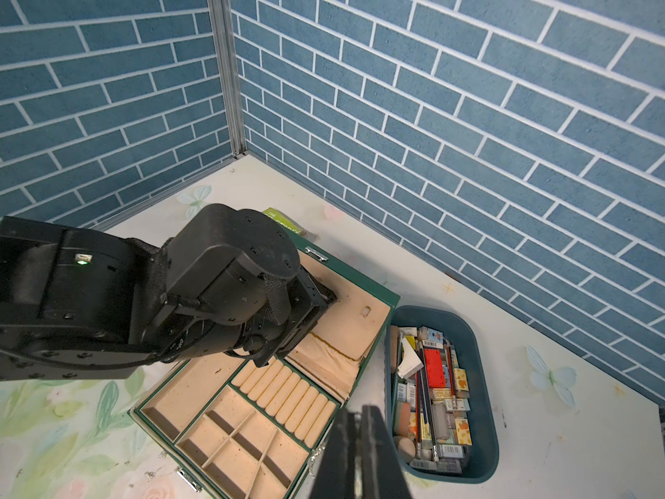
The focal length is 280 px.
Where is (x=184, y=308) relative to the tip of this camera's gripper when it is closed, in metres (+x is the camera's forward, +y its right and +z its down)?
(0.082, -0.097, -0.020)

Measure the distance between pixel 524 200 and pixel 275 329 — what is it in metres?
0.490

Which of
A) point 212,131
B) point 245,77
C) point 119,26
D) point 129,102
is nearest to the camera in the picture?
point 119,26

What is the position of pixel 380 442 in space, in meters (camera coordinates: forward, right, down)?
(0.072, 0.013, 0.048)

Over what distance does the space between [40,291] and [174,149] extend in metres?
0.689

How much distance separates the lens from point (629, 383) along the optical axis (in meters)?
0.530

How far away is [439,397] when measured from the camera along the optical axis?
0.451 metres

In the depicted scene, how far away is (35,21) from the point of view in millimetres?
459

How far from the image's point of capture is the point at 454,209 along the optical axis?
584 millimetres

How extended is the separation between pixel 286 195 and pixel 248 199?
98 millimetres

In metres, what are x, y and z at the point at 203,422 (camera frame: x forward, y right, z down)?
(0.375, -0.170, 0.214)

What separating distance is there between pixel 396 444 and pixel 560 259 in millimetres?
433

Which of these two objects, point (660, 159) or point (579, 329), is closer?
point (660, 159)

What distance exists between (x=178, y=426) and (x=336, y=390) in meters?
0.211

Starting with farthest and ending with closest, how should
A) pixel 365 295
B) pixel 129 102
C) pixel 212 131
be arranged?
pixel 212 131
pixel 129 102
pixel 365 295

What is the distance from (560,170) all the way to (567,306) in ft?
0.890

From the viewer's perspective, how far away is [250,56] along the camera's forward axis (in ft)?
2.291

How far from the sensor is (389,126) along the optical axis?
0.577 meters

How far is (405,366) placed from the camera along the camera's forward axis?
0.455 metres

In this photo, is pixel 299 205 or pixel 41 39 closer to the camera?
pixel 41 39

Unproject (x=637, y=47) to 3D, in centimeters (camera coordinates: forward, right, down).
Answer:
(32.5, 37.5, -23.2)

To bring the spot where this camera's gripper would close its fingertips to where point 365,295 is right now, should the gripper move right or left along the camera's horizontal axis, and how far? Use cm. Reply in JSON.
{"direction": "right", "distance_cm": 3.6}

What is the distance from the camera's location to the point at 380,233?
0.742 metres

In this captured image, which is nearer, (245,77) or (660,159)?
(660,159)

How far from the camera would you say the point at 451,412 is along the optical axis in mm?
445

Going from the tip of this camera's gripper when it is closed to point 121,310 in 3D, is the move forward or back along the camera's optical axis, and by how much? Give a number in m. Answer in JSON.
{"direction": "forward", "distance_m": 0.073}

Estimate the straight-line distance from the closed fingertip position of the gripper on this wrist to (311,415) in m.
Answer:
0.340
